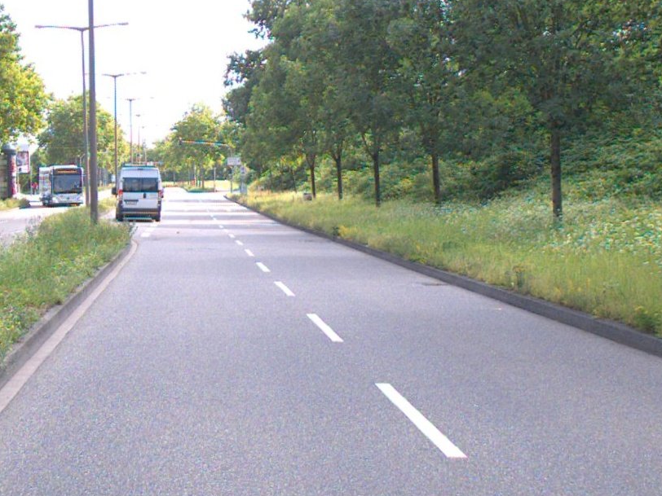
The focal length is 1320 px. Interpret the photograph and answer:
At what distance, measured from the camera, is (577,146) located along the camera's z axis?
47.5 metres

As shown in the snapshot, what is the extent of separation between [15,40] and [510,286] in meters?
54.7

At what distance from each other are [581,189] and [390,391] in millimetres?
30041

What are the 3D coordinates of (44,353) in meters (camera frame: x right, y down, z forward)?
(-2.68, 0.95, 12.19)

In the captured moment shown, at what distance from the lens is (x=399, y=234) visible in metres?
31.9

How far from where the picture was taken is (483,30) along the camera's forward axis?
1269 inches

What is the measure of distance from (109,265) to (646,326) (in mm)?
12191

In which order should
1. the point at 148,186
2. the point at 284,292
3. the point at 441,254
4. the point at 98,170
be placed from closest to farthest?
the point at 284,292, the point at 441,254, the point at 98,170, the point at 148,186

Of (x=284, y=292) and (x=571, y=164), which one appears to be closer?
(x=284, y=292)

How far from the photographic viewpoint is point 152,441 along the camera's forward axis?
322 inches

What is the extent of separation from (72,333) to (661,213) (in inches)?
652

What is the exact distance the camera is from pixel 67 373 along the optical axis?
1083 centimetres

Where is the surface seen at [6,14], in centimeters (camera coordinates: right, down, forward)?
(-1769, -1218, 7031)

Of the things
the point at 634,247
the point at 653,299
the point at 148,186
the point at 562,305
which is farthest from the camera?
the point at 148,186

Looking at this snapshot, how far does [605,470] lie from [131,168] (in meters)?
55.9

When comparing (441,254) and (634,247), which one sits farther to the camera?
(441,254)

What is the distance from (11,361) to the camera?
10448 millimetres

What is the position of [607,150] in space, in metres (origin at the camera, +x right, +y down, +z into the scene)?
(8.79, -2.99, 42.75)

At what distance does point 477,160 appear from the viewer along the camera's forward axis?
5427 cm

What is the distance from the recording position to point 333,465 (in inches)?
298

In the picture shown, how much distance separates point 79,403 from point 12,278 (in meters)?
7.51

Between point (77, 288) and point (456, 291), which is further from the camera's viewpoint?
point (456, 291)

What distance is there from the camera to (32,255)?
20.0 metres
